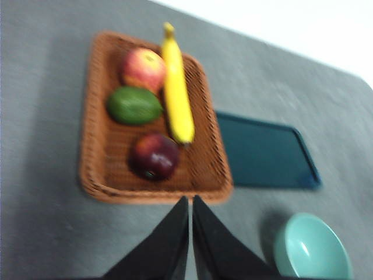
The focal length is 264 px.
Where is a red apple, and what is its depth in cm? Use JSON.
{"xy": [143, 68], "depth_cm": 39.6}
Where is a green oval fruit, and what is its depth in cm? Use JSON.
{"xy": [134, 105], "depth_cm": 36.9}
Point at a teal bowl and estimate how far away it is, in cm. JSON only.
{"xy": [311, 248], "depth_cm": 43.5}
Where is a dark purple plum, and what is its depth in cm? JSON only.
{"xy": [154, 155], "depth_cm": 33.7}
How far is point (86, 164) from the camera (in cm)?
28.7
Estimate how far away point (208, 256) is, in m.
0.080
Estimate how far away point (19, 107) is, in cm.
35.1
